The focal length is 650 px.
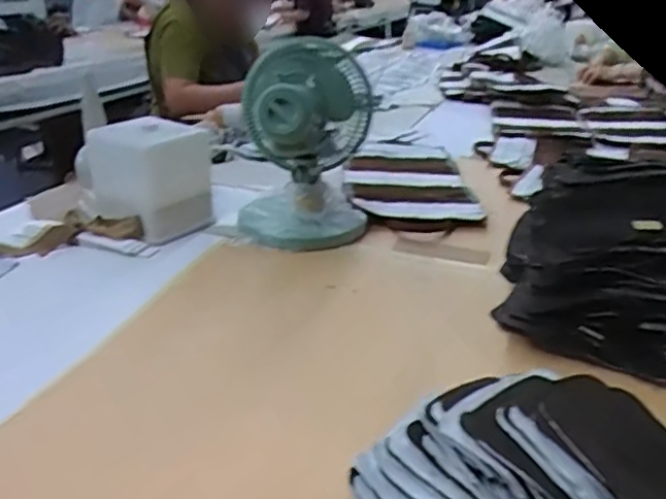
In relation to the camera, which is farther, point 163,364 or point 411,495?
point 163,364

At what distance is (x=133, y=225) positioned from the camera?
1031 mm

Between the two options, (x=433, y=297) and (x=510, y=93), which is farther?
(x=510, y=93)

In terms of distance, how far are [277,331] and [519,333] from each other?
0.30 meters

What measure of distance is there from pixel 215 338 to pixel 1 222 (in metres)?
0.49

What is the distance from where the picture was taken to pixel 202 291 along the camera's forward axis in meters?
0.85

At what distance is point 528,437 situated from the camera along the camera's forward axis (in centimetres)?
52.5

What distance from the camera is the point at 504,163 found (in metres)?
1.54

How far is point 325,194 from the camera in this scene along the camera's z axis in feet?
3.52

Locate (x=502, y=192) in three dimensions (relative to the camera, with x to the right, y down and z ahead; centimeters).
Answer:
(34.4, -11.6, 132.0)

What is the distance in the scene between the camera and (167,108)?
2181 millimetres

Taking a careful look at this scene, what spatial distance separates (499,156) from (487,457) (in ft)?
3.82

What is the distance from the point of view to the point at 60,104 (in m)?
2.65

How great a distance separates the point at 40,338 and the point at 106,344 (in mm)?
189

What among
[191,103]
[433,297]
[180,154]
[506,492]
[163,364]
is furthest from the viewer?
[191,103]

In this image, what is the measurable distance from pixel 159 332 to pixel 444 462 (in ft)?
1.30

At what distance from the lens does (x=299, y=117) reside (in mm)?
1006

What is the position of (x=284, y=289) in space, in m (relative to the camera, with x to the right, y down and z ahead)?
(-0.068, 0.055, 0.903)

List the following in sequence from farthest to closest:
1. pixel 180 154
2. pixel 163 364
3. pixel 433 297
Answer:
pixel 180 154
pixel 433 297
pixel 163 364

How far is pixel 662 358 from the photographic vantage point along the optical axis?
2.414 feet

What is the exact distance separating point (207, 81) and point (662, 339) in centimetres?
164.4

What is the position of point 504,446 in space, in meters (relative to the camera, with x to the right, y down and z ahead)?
(0.139, 0.159, 0.525)

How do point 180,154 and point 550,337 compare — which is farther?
point 180,154
